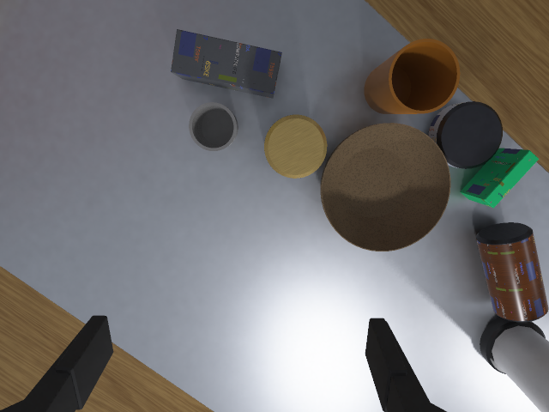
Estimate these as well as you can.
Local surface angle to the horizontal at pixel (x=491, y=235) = 90°
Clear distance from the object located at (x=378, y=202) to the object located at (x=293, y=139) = 0.016 m
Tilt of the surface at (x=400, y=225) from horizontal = 49°
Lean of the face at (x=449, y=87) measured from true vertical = 2°
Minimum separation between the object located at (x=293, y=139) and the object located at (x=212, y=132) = 0.036 m
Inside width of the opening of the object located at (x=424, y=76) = 0.067 m
